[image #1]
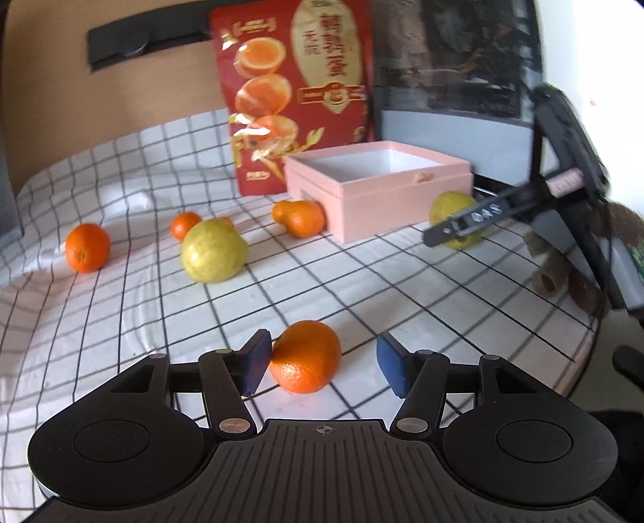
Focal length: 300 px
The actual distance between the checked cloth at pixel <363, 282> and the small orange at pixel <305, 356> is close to 13.1cm.
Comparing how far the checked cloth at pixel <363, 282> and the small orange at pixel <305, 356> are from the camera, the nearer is the small orange.
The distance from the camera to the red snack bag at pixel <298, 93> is 42.1cm.
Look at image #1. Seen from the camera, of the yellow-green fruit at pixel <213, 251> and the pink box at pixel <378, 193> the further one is the pink box.
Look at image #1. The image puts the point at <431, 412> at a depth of 6.5cm.
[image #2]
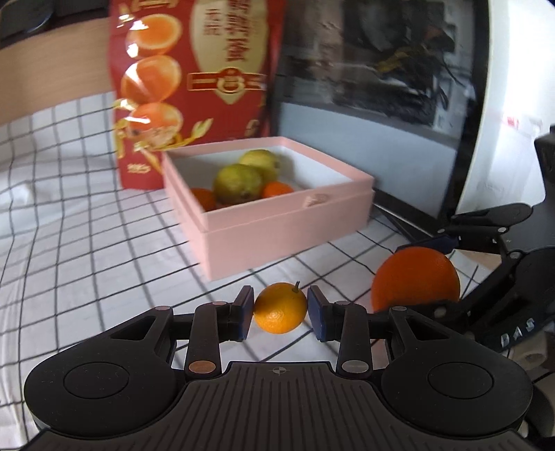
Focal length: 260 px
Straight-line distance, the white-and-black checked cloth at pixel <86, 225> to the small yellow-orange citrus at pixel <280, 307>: 29.4cm.
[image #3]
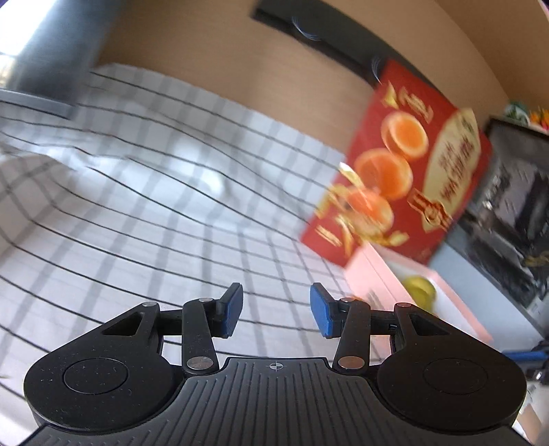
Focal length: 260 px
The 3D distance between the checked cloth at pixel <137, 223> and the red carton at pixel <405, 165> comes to 37.8cm.
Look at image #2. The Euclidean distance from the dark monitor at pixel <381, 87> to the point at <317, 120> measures 11.4cm.
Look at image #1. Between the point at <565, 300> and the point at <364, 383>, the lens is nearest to the point at <364, 383>.
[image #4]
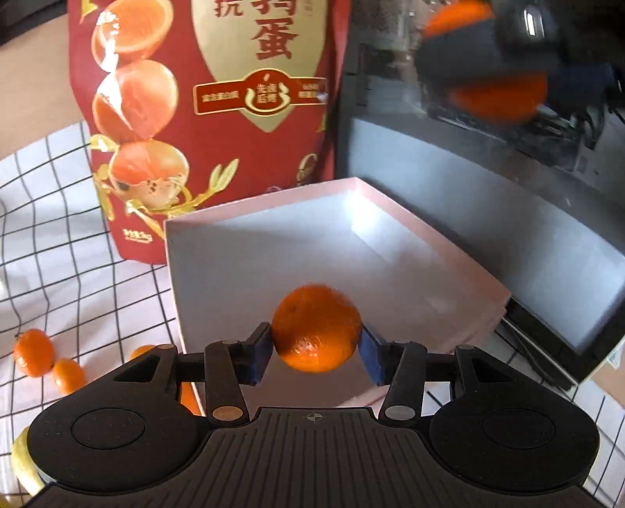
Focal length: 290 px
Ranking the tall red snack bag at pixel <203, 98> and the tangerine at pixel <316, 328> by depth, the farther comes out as the tall red snack bag.
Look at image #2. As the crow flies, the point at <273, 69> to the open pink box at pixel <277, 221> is 28.4cm.
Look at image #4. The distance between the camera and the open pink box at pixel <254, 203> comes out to 25.6cm.
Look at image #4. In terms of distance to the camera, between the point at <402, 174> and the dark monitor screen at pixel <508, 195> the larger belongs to the point at <402, 174>.
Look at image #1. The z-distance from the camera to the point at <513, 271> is 25.2cm.
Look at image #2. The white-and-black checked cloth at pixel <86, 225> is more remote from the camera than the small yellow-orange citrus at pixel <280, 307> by 14.0cm.
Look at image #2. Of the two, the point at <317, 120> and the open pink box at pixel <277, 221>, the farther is the point at <317, 120>.
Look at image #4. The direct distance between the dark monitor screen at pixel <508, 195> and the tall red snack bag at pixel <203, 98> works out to 24.8cm.
